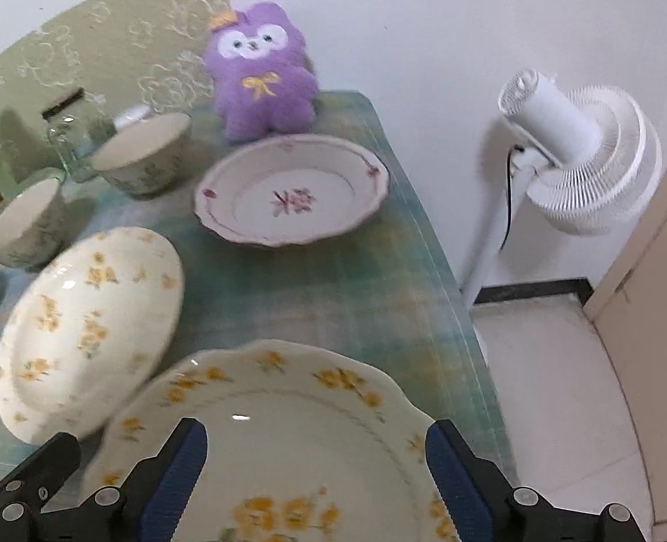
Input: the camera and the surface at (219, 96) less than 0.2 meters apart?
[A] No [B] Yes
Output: A
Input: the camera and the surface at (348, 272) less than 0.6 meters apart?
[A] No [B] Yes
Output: B
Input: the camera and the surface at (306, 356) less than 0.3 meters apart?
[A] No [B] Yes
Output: B
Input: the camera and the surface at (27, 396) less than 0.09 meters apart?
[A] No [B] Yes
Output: A
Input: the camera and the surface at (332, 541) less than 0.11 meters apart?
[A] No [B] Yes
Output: A
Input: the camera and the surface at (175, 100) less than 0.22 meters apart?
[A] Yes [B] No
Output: B
